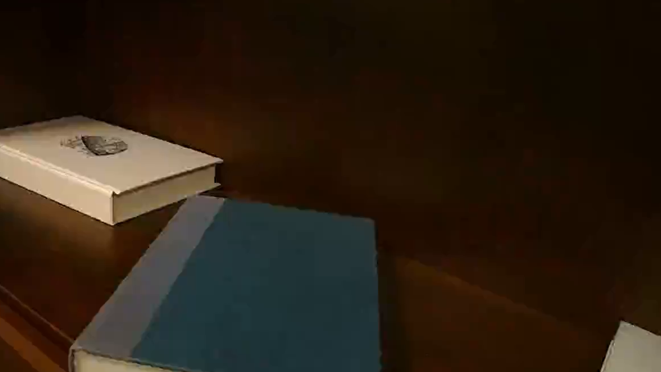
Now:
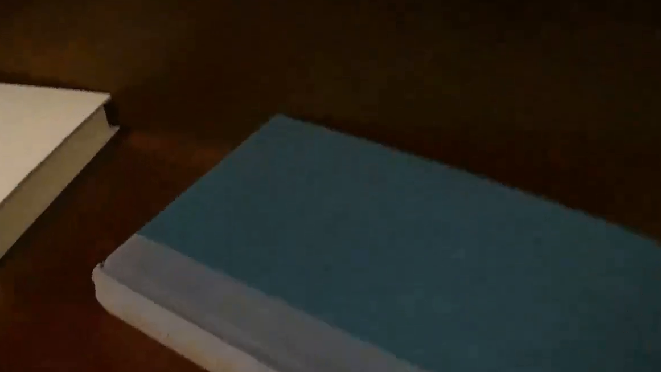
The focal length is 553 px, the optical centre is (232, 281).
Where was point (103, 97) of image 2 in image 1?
[217, 160]
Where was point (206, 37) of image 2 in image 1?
[293, 132]
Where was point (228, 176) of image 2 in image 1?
[280, 209]
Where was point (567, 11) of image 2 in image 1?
[510, 147]
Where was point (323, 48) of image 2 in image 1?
[362, 151]
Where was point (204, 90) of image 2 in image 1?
[283, 167]
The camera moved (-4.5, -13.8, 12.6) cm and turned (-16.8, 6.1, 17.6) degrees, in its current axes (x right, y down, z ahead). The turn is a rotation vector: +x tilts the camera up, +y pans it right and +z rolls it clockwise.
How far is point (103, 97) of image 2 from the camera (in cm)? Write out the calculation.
Match in image 1: (217, 160)
Lens distortion: small
With the camera's turn undone = (217, 160) rotated by (16.8, -6.1, -17.6) degrees = (85, -6)
Shift in y = -6 − 97 = -103 px
Pixels from centre = -6 − 281 = -287 px
Depth = (focal length × move down − pixels from centre × move ahead) / shift = (553 × (-13.8) − (-287) × 12.6) / (-103) = (-7631.4 − (-3616.2)) / (-103) = -4015.2 / (-103) = 39.0 cm
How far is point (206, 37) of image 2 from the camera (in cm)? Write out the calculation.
Match in image 1: (293, 132)
Lens distortion: small
With the camera's turn undone = (293, 132) rotated by (16.8, -6.1, -17.6) degrees = (157, -64)
Shift in y = -64 − 37 = -101 px
Pixels from centre = -64 − 281 = -345 px
Depth = (focal length × move down − pixels from centre × move ahead) / shift = (553 × (-13.8) − (-345) × 12.6) / (-101) = (-7631.4 − (-4347)) / (-101) = -3284.4 / (-101) = 32.5 cm
